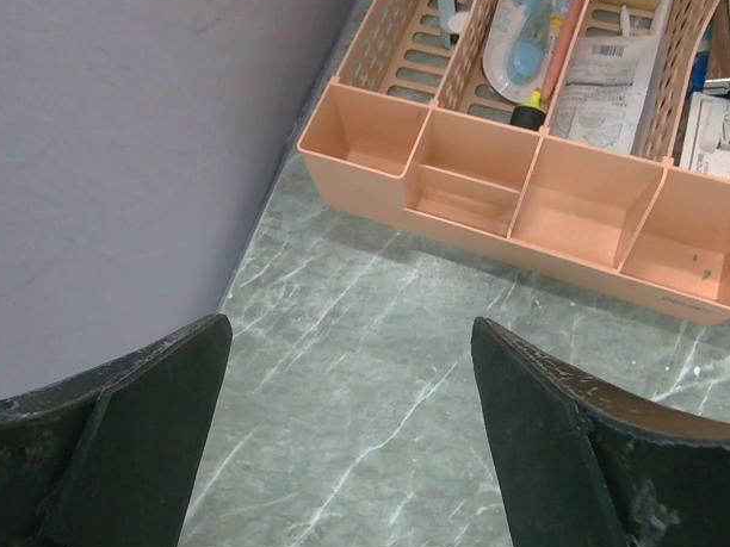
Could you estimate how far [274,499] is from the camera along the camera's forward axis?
1.127 ft

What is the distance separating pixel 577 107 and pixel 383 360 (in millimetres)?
273

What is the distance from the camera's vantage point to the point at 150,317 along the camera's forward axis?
351mm

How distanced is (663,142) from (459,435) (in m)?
0.253

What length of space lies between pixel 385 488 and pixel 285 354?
127 mm

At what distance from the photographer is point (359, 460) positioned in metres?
0.344

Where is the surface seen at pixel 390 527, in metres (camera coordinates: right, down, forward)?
(0.018, 0.179, 0.327)

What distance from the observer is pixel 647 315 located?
35.0 centimetres

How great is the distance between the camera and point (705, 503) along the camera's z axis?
0.044 m

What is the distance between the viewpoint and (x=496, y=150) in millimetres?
344

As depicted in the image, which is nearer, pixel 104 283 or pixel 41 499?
pixel 41 499

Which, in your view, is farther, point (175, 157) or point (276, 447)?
point (276, 447)

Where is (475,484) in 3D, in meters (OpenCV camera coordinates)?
(0.078, 0.149, 0.329)

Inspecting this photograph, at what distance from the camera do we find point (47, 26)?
22.2 centimetres

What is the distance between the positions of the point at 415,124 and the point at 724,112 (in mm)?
241

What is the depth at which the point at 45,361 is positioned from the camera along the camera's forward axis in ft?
0.903

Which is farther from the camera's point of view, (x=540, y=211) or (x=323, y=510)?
(x=540, y=211)

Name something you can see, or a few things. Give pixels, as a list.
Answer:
- orange lattice file organizer (525, 197)
